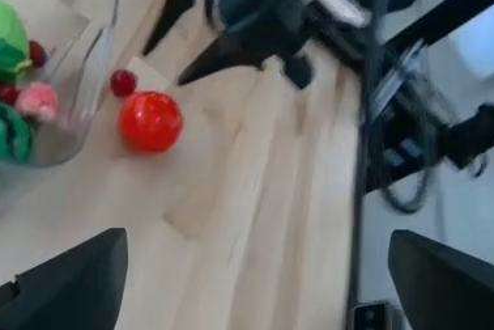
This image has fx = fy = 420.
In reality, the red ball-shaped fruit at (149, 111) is 5.1 cm wide.
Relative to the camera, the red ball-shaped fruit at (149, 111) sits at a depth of 34.2 cm.
